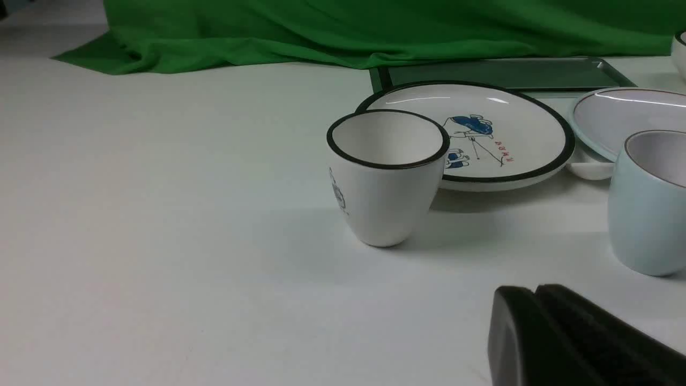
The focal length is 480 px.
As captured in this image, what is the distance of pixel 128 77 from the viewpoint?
1.852ft

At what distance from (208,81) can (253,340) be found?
373mm

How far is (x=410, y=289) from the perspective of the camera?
11.84 inches

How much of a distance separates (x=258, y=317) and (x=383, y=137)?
14.4cm

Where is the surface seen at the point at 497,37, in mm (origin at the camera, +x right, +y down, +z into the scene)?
(190, -201, 605)

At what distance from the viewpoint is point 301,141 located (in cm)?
44.7

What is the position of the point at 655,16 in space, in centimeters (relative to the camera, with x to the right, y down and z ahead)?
(38.6, -22.7, 60.2)

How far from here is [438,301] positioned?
0.960ft

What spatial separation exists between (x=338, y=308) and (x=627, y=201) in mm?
185

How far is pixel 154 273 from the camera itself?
31.2cm

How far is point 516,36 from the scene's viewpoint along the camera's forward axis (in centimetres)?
60.6

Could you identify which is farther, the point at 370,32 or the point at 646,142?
the point at 370,32

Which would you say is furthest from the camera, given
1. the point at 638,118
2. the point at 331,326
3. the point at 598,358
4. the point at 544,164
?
the point at 638,118

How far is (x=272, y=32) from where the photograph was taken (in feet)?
1.952

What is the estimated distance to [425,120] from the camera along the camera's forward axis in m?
0.318

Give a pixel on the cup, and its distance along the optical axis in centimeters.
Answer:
(648, 201), 27.9 centimeters

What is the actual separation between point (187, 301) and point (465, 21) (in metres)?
0.475

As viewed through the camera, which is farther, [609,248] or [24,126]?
[24,126]
